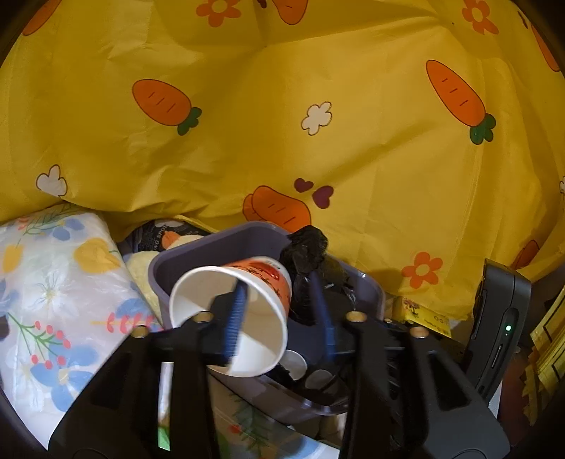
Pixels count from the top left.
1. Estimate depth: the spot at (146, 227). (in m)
Around 0.451 metres.
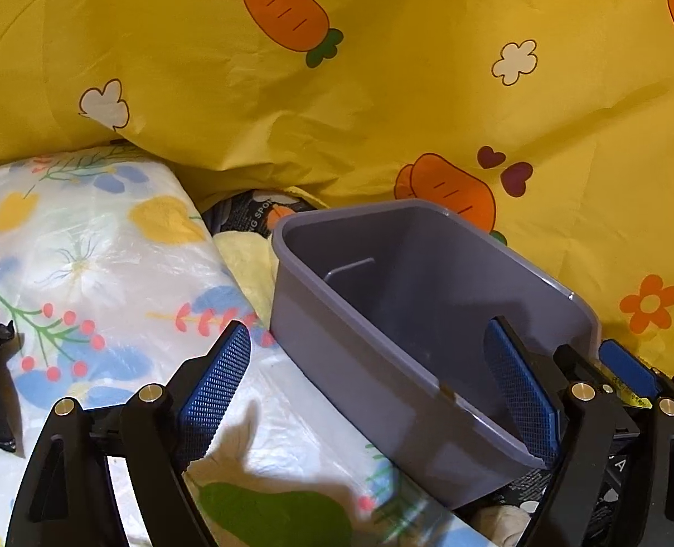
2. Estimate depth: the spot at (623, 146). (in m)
Around 0.264 metres.
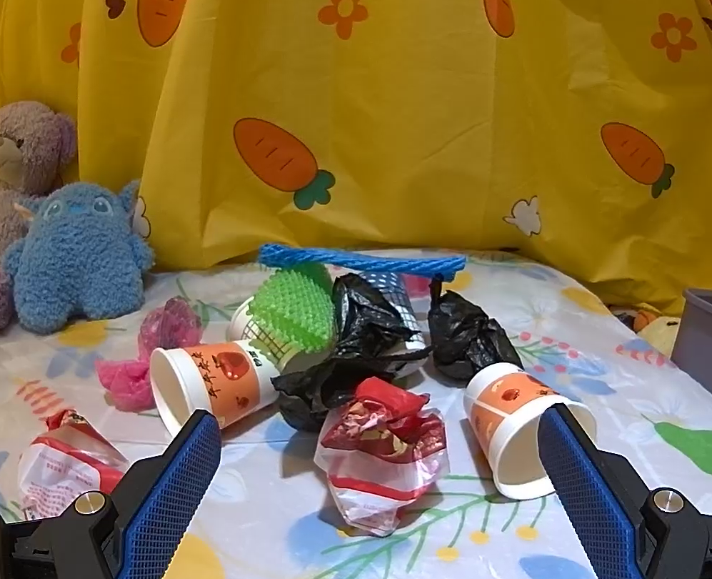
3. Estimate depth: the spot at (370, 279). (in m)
Around 0.361 metres.
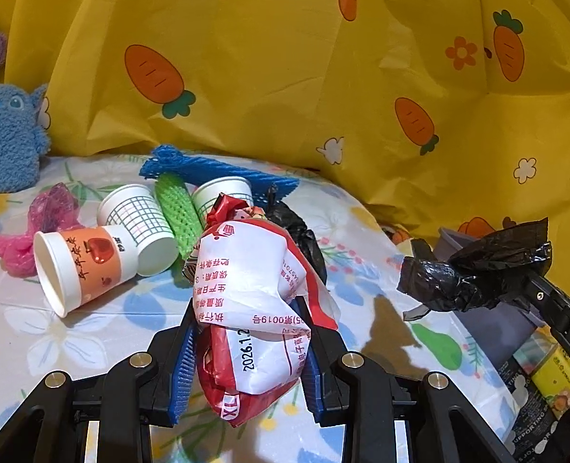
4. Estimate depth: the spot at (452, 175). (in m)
Around 0.664 metres.
